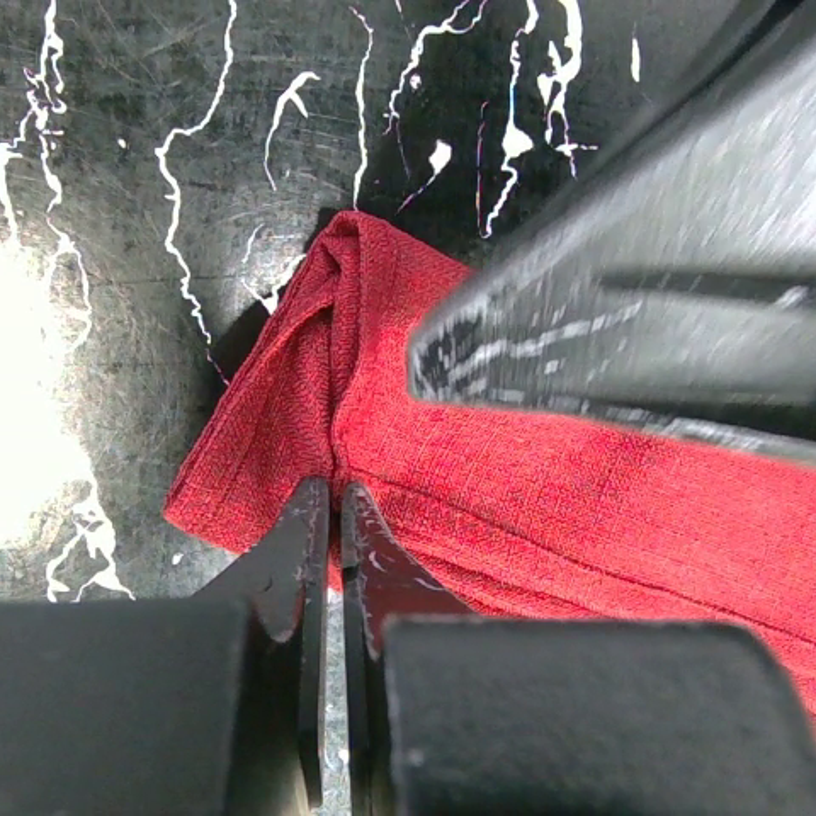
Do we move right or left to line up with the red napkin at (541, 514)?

Right.

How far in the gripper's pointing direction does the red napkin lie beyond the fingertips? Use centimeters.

Around 1.2 cm.

